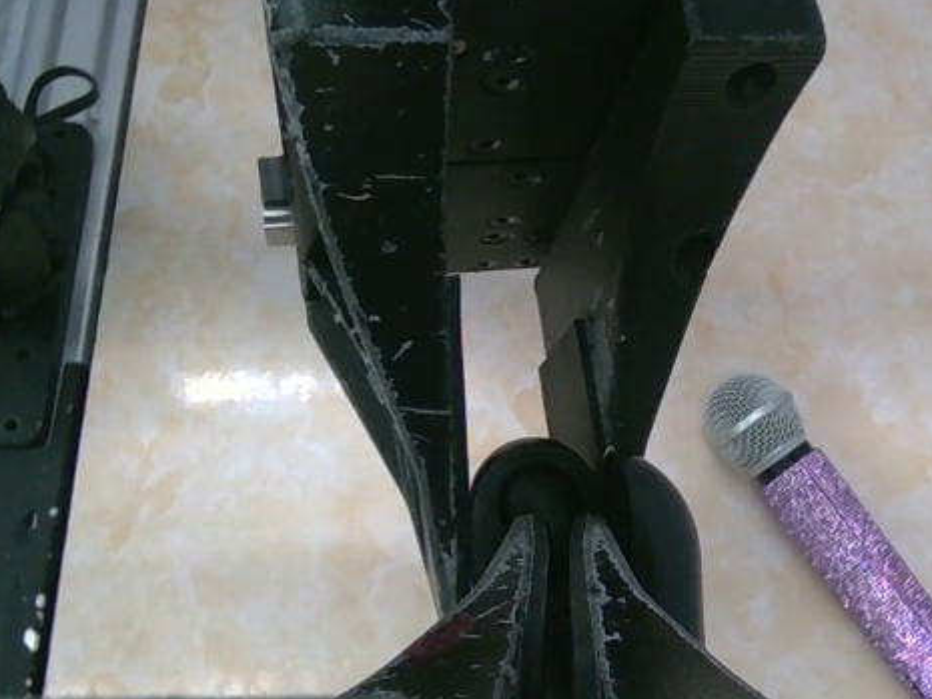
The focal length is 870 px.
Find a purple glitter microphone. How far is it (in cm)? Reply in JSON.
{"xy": [754, 429], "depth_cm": 45.1}
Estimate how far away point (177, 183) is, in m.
0.511
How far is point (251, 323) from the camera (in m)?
0.487
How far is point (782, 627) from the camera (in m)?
0.465
